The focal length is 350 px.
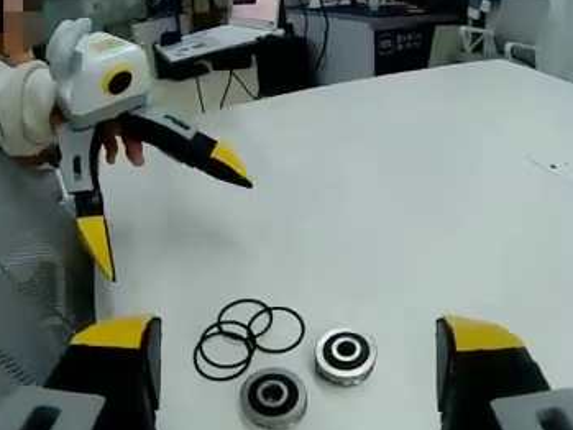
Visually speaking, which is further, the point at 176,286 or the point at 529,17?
the point at 529,17

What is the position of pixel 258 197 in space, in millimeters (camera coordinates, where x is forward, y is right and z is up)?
(402, -32, 20)

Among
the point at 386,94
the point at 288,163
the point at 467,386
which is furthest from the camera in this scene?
the point at 386,94

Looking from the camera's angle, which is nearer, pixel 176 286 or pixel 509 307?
pixel 509 307

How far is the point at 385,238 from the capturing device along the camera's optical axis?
1.085ft

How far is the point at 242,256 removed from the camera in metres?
0.329

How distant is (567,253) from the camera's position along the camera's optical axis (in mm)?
273

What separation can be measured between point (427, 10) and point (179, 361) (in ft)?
8.392

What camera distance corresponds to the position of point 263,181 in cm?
43.1

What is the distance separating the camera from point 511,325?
23.0 cm

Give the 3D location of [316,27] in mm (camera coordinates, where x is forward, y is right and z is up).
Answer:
(2339, 226, 1404)

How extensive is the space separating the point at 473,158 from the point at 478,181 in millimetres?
60

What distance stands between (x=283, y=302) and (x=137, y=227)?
19.7cm

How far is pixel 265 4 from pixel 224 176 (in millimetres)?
606

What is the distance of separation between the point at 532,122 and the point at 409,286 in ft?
1.568

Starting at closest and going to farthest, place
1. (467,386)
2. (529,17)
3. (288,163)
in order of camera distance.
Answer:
(467,386) → (288,163) → (529,17)

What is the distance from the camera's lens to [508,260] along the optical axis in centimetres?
28.4

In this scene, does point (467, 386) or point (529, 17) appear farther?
point (529, 17)

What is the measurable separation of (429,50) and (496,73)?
1549mm

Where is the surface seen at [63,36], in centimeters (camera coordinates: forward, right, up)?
(19.5, -16.9, 12.5)

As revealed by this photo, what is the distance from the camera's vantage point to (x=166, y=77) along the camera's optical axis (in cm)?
340.1

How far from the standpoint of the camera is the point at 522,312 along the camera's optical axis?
0.237 meters

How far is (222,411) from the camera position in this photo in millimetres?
207
